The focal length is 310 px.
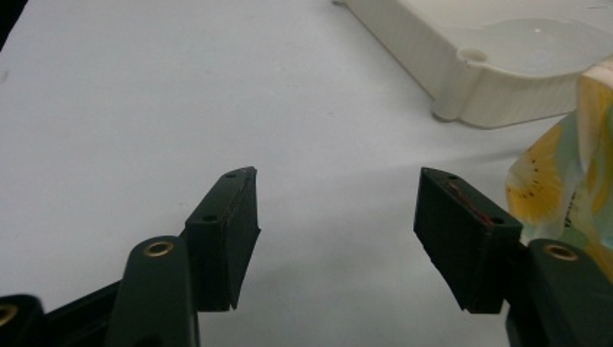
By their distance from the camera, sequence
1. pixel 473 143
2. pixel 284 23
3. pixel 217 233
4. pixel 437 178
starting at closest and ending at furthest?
pixel 217 233 < pixel 437 178 < pixel 473 143 < pixel 284 23

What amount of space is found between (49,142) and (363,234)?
156 mm

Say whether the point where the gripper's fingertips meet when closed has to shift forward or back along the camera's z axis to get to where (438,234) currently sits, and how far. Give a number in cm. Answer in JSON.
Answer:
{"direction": "back", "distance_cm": 2.9}

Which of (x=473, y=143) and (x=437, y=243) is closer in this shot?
(x=437, y=243)

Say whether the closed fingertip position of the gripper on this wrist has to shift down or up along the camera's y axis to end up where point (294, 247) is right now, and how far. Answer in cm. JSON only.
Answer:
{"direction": "down", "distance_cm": 2.2}

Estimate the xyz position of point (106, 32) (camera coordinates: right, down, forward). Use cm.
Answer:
(-14.3, -10.1, 22.1)

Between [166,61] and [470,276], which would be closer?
[470,276]

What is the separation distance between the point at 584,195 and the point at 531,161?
0.055 ft

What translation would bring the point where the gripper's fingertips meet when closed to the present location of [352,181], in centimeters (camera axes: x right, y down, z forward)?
(1.2, -0.4, 3.7)

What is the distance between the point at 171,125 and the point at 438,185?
13.8cm

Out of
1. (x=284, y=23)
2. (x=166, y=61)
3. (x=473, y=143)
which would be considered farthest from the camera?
(x=284, y=23)

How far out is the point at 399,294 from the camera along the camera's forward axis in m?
0.118

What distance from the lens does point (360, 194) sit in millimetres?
146

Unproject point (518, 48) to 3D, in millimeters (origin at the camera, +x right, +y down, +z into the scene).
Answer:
(171, -101, 252)

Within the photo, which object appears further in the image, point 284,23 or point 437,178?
point 284,23

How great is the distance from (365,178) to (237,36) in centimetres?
15.3

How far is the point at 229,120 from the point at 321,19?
0.142 meters

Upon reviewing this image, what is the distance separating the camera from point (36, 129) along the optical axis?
0.513 feet

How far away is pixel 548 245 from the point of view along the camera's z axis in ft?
0.208

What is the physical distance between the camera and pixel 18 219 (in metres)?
0.124

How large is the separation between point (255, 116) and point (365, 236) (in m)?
0.090

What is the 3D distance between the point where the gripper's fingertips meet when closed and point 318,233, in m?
0.025

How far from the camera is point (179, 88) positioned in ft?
0.612

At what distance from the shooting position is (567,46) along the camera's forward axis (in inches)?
10.27

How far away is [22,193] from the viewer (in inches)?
5.20

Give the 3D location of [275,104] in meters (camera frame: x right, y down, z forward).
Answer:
(-0.018, -0.040, 0.183)

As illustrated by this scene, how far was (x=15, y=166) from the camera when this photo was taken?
141mm
